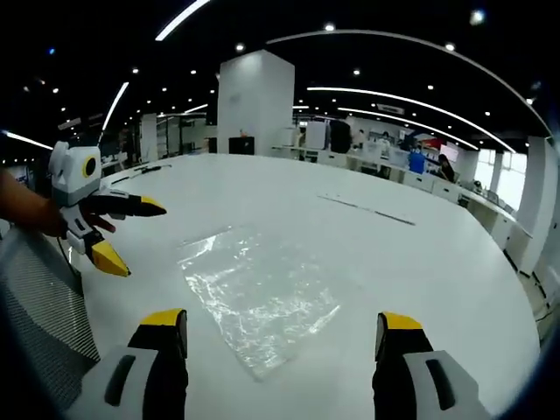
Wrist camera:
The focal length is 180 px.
[request] Tell me how far into the scene the point at (395, 142) sits, measured from the camera. Answer in centimetres. Reply in plain English.
[reply] Looking through the camera, the point at (395, 142) is about 437.6 cm away.
[request] Depth estimate for the point at (328, 200), please. Answer in centimetres. Reply in plain English.
[reply] The distance between the lens and the point at (328, 200) is 50.2 cm.
[request] Camera distance of the point at (227, 346), in centimetres? Reply in plain English.
[reply] From the lens, the point at (227, 346) is about 13.7 cm away.
